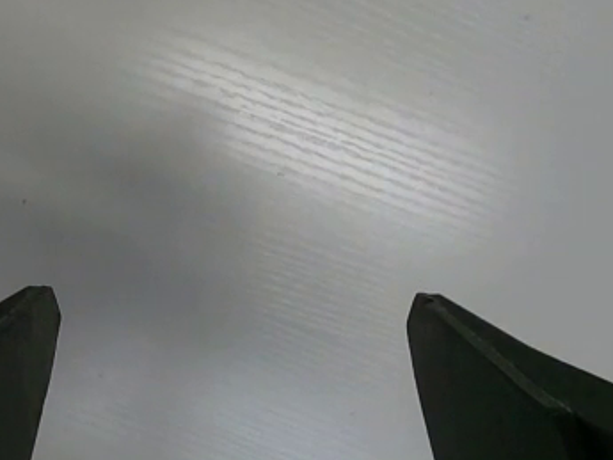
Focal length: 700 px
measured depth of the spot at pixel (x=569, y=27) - 315 mm
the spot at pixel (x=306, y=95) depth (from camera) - 300 mm
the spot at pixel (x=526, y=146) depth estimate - 321 mm
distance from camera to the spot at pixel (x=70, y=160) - 287 mm
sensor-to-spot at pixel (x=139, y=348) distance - 305 mm
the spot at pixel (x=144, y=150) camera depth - 291 mm
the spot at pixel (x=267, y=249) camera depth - 308 mm
